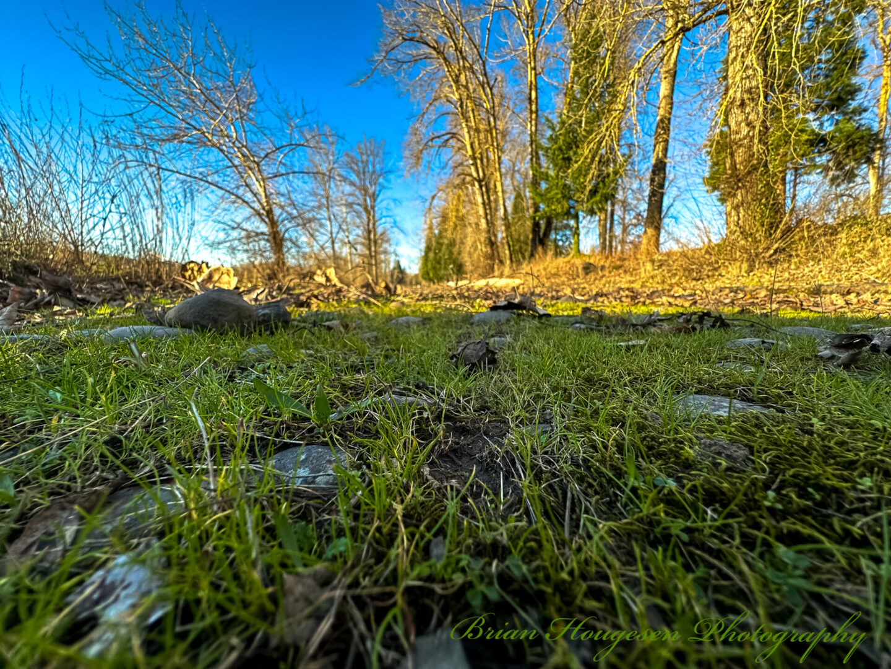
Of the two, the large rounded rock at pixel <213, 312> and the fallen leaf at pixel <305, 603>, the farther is the large rounded rock.
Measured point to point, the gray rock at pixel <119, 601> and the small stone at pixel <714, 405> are 16.0 inches apart.
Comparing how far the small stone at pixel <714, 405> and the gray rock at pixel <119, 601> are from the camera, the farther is the small stone.
